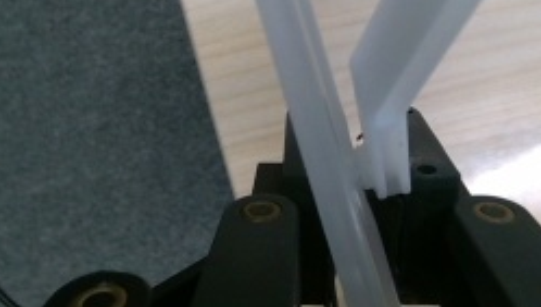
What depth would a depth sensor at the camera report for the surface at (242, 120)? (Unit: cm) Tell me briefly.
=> 15.4 cm from the camera.
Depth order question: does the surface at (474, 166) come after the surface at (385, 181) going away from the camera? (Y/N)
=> Y
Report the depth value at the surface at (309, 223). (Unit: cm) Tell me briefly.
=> Roughly 8.2 cm from the viewpoint.
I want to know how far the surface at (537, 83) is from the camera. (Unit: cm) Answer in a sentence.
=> It's about 14.4 cm away.
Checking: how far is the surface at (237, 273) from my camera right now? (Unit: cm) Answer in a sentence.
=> The camera is 6.4 cm from the surface at (237, 273).
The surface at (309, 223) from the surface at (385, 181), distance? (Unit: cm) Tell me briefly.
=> Roughly 1.5 cm.
